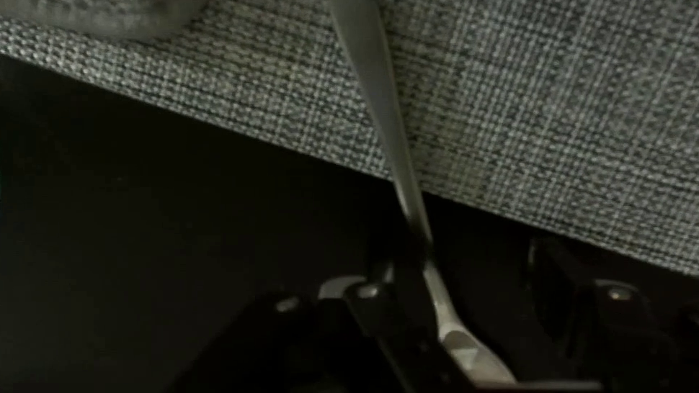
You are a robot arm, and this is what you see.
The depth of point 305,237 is 17.6 centimeters.
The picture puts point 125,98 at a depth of 17.2 centimeters.
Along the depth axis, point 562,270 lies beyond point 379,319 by 2.6 centimeters.
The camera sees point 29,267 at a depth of 19.5 centimeters.
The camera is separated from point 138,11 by 15.7 centimeters.
